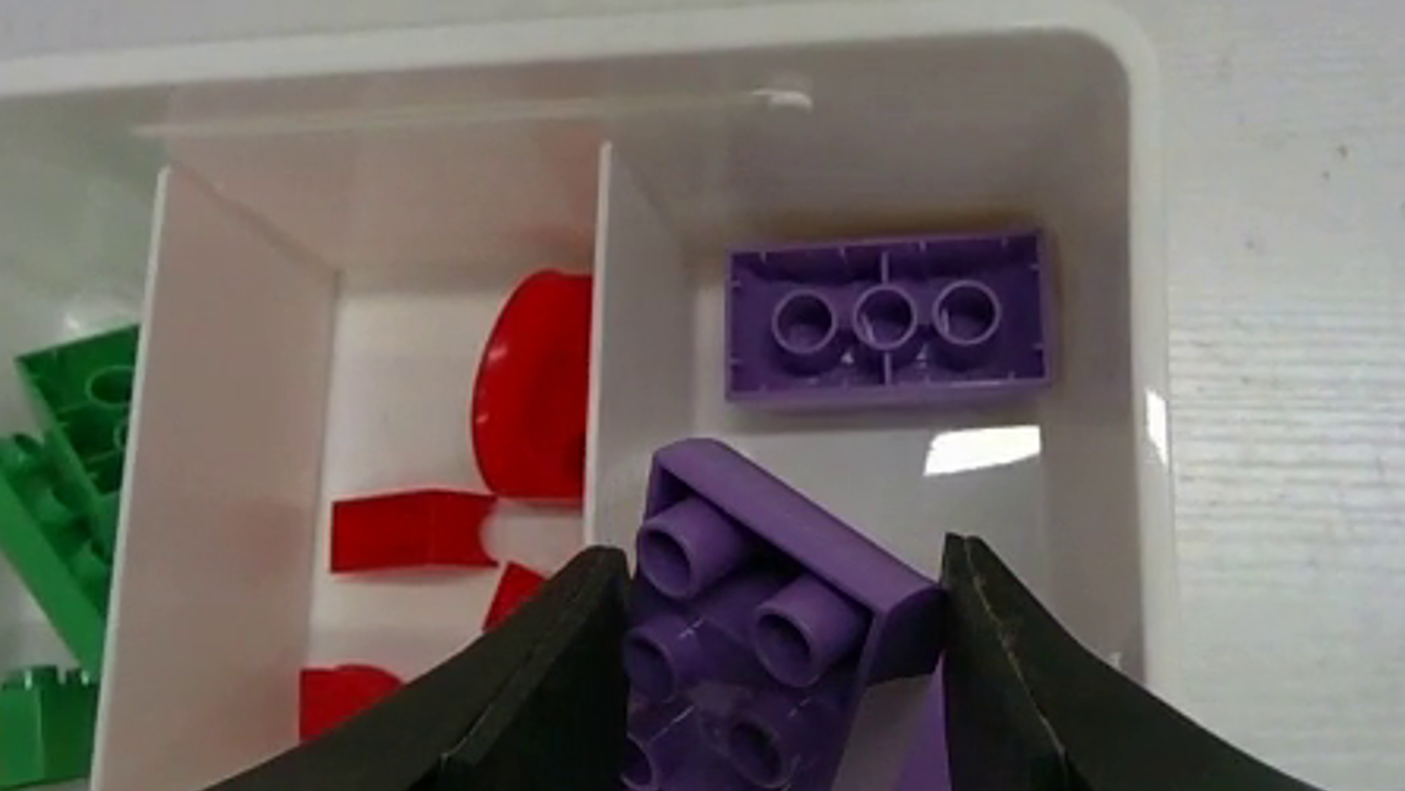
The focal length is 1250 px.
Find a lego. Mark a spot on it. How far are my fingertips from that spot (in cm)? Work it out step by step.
Where the fingertips would meet: pixel (787, 570), depth ~ 14.9 cm
Lego: pixel (877, 319), depth ~ 25.2 cm
Forward = object depth - fingertip depth = 25.2 - 14.9 = 10.3 cm
Right of the fingertips ~ 1.5 cm
Down from the fingertips ~ -3.7 cm
Total distance = sqrt(forward**2 + right**2 + down**2) = sqrt(10.3**2 + 1.5**2 + (-3.7)**2) = 11.0 cm
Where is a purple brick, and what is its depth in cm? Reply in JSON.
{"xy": [779, 682], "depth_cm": 13.8}
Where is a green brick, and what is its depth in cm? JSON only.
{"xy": [11, 480], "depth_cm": 26.0}
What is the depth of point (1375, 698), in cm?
24.5
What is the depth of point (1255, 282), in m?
0.263
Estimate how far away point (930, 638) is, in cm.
14.0
